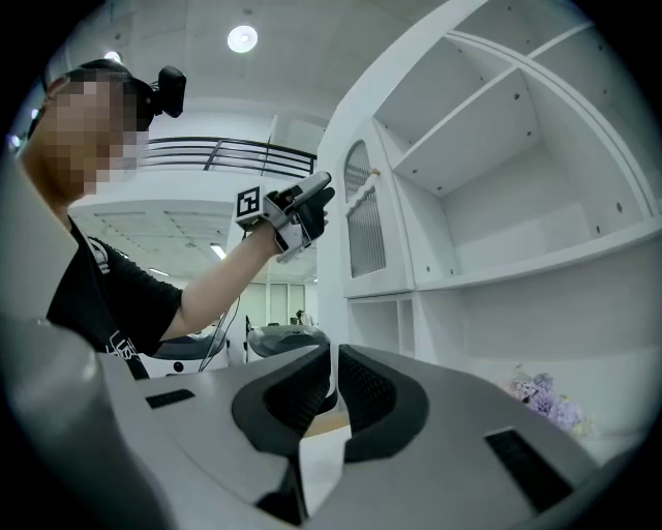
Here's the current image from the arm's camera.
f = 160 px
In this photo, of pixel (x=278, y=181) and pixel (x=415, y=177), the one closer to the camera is pixel (x=415, y=177).
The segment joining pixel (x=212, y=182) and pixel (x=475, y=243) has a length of 245 centimeters.
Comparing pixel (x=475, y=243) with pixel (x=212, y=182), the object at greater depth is pixel (x=212, y=182).
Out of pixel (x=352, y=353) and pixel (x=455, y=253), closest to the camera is pixel (x=352, y=353).
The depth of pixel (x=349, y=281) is 55 centimeters.
